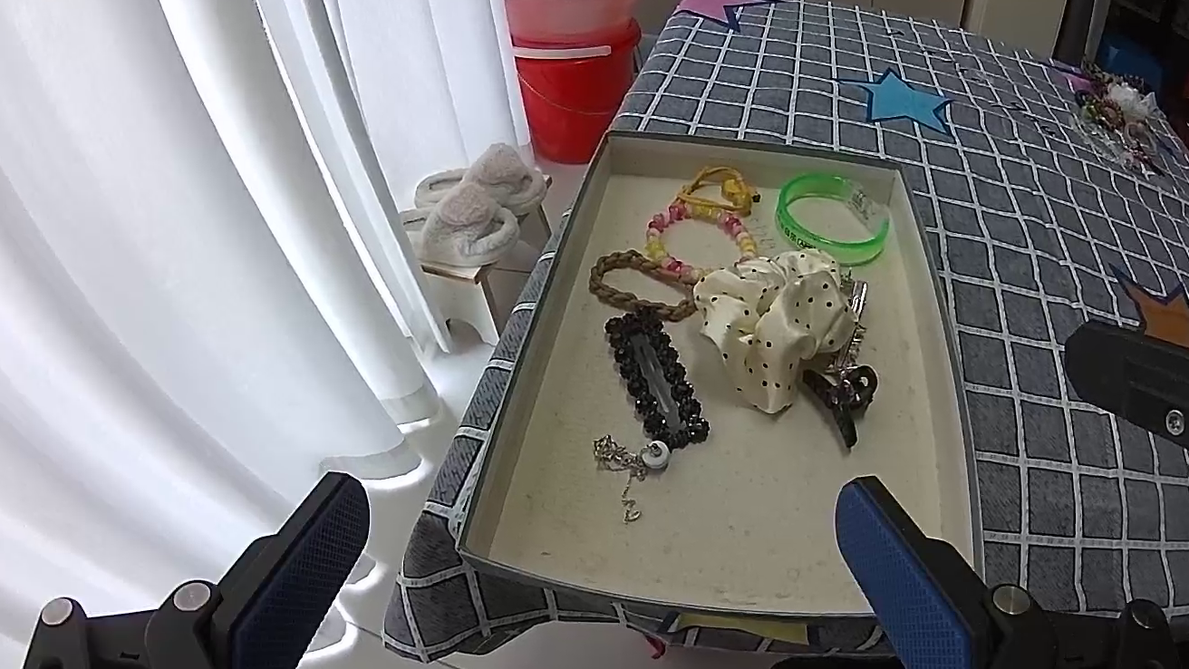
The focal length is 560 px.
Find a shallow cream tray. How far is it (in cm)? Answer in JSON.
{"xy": [736, 534], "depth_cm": 22.6}
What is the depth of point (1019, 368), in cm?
26.4
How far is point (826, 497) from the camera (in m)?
0.231
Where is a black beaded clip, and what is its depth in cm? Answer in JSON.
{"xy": [645, 357], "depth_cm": 28.1}
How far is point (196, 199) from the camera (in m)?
0.414
